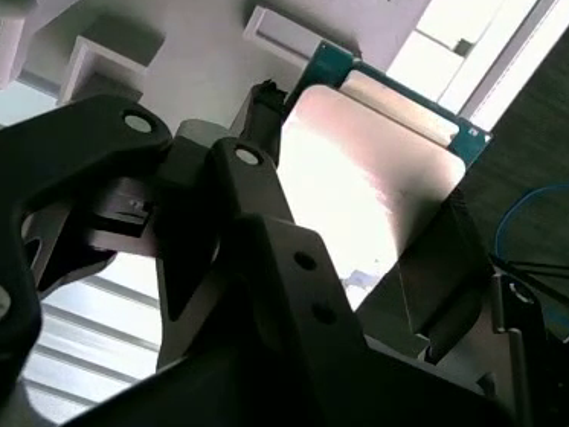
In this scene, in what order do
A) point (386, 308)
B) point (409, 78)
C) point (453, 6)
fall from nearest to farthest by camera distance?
point (453, 6) < point (409, 78) < point (386, 308)

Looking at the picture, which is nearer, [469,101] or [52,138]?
[52,138]

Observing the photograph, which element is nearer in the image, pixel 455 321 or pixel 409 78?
pixel 455 321

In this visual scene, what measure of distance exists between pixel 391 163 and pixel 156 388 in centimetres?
9.1

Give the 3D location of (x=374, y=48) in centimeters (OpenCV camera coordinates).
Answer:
(4.6, -8.3, 30.3)

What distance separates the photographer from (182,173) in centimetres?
11.0

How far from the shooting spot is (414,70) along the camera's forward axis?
1.035 feet

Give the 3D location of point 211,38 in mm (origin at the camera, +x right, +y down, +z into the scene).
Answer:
(-37, -88, 303)

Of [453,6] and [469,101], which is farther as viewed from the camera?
[469,101]

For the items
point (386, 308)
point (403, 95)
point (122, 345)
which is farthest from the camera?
point (386, 308)

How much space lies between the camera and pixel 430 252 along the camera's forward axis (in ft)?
0.473

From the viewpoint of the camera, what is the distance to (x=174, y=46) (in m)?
0.306

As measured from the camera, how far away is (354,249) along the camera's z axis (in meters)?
0.151

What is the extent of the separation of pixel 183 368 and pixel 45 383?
0.431 m

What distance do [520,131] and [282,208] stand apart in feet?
4.078

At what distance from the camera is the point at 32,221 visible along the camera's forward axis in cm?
8.4

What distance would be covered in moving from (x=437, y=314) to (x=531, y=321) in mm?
25

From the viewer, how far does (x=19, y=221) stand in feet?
0.254

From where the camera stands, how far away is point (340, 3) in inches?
11.47

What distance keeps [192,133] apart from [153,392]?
0.067 metres

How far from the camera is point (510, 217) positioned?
1.342 m

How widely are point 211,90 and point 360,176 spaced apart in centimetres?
19.2

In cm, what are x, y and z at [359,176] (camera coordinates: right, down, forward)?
(1.8, -0.9, 14.4)
